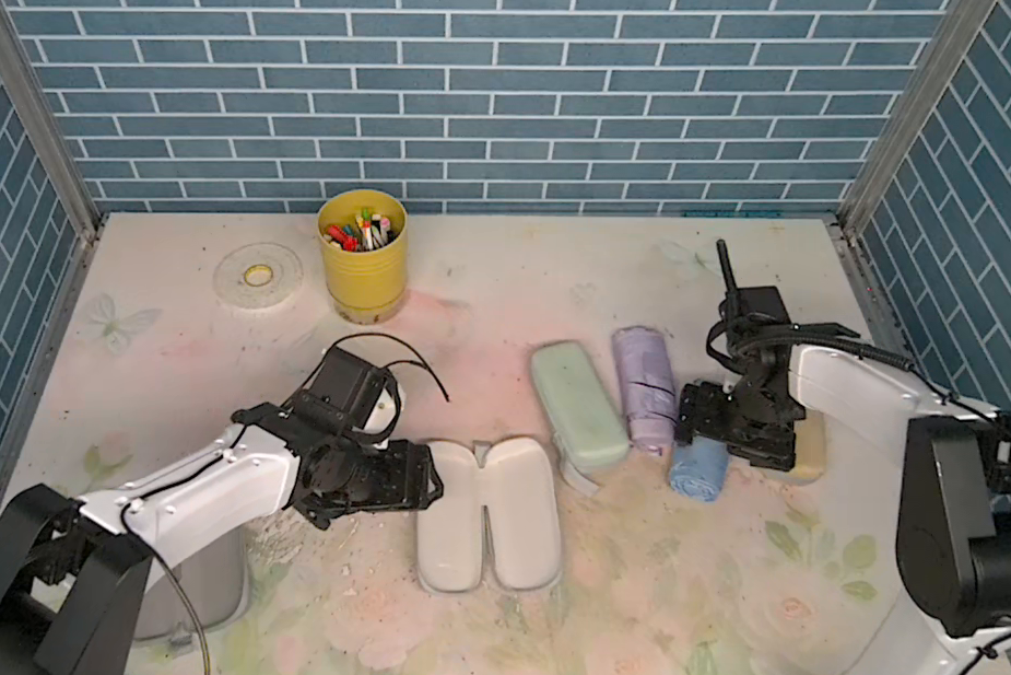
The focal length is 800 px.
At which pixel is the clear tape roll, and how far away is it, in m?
(260, 275), 1.158 m
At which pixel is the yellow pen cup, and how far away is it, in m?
(364, 231), 1.015 m
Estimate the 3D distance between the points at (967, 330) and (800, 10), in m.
0.456
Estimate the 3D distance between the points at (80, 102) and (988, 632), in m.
1.138
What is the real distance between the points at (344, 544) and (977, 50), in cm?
97.7
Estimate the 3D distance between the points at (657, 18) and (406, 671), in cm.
81.3
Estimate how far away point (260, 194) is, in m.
1.240
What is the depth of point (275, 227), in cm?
122.6
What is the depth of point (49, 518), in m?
0.467
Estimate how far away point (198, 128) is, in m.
1.143
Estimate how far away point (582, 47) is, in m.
1.040
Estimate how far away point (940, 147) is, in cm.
107.4
